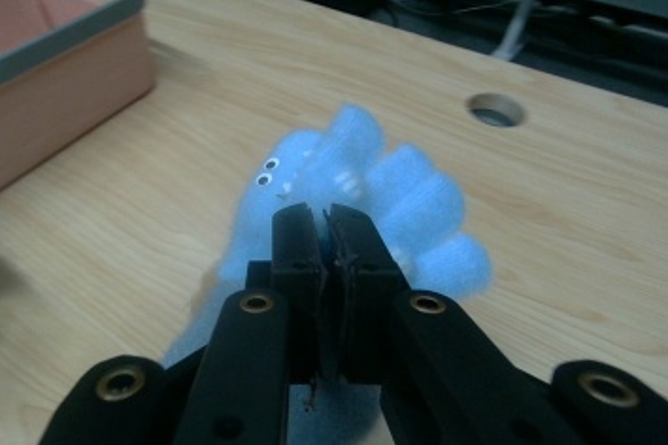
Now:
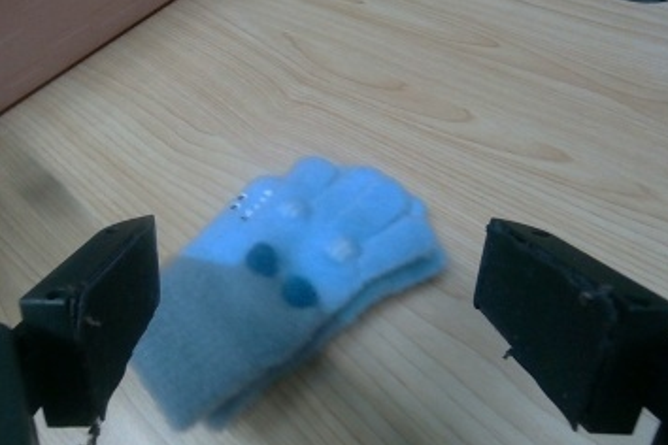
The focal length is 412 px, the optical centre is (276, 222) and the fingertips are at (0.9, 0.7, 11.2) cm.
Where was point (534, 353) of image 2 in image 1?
[460, 432]
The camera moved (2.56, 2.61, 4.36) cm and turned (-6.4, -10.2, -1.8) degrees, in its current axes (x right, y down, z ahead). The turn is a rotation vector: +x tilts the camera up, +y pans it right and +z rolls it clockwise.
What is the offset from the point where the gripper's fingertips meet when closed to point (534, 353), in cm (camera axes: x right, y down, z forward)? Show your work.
Same point in image 1: (460, 432)
Lens distortion: too large to triangulate
Depth by eye ≈ 7.9 cm
Right of the camera = (x − centre x) × depth ÷ focal length = (534 − 276) × 7.9 ÷ 412 = 4.9 cm
Down from the camera = (y − centre y) × depth ÷ focal length = (353 − 222) × 7.9 ÷ 412 = 2.5 cm
From the fingertips = (right, down, depth) − fingertips = (4.9, 2.5, 7.9) − (0.9, 0.7, 11.2) = (4.0, 1.8, -3.3) cm
Between the fingers? maybe
